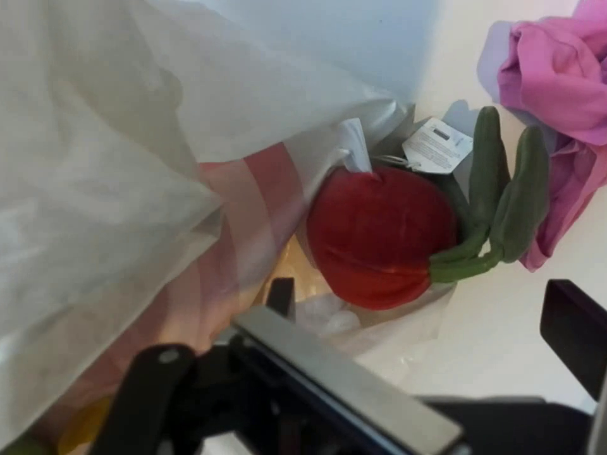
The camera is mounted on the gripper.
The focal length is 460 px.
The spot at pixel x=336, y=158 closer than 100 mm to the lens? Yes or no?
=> no
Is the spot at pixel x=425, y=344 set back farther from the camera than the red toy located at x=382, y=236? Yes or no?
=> yes
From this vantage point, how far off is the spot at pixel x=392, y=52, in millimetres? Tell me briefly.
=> Measured from the camera, the spot at pixel x=392, y=52 is 269 mm away.
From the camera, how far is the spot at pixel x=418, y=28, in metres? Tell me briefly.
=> The distance between the lens and the spot at pixel x=418, y=28 is 0.267 m.
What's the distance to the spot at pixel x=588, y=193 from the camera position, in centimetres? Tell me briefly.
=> The z-distance from the camera to the spot at pixel x=588, y=193 is 29.0 cm.
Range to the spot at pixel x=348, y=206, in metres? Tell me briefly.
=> The spot at pixel x=348, y=206 appears at a camera distance of 0.255 m.
